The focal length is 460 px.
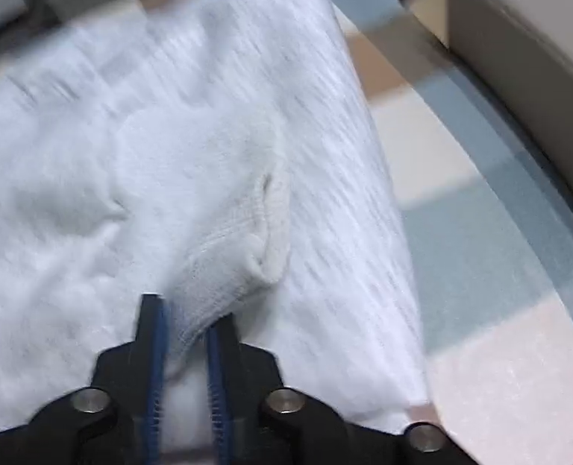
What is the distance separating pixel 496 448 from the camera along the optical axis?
129 mm

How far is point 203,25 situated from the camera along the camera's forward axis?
202mm

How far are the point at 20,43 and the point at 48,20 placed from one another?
0.403 ft

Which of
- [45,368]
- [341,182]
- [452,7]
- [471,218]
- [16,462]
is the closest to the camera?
[16,462]

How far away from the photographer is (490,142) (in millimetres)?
192

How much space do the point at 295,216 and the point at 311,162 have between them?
0.021 m

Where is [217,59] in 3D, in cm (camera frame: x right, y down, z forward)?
(-2.8, -7.4, 18.8)

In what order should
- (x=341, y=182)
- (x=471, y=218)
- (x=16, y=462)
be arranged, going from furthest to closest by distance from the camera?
(x=471, y=218) → (x=341, y=182) → (x=16, y=462)

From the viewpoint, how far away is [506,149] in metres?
0.189

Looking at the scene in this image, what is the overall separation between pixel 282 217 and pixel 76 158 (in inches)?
2.98

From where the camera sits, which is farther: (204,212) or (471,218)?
(471,218)

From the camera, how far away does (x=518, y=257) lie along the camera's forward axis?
0.163 m

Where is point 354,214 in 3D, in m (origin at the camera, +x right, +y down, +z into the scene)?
(0.021, -0.005, 0.141)

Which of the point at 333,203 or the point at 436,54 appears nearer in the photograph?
the point at 333,203

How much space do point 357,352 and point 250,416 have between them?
0.156 ft

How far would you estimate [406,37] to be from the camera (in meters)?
0.240

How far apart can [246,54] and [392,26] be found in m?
0.111

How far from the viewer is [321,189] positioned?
0.147 metres

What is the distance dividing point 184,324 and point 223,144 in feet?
0.227

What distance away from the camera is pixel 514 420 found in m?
0.133

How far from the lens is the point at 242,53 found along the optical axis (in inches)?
7.33

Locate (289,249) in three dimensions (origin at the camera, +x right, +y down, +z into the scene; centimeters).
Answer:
(0.1, 0.5, 13.9)

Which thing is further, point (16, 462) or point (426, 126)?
point (426, 126)
